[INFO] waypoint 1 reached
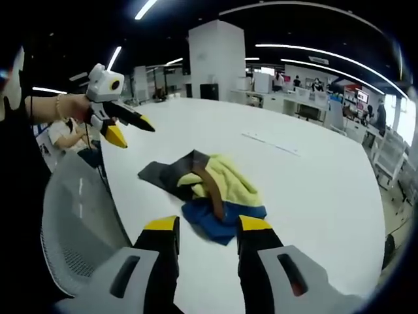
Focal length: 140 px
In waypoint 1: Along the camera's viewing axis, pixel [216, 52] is 96.9 in out.
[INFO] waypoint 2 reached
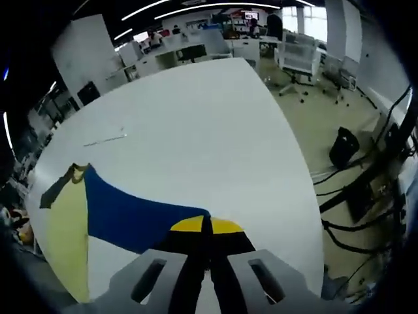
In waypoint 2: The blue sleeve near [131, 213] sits 8.5 in from the camera.
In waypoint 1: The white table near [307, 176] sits 13.5 in from the camera.
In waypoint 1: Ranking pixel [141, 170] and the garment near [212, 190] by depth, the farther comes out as pixel [141, 170].
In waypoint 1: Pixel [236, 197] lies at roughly 10.0 in from the camera.
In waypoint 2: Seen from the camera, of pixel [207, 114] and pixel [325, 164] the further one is pixel [325, 164].
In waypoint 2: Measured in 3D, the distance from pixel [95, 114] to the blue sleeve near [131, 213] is 28.8 in.
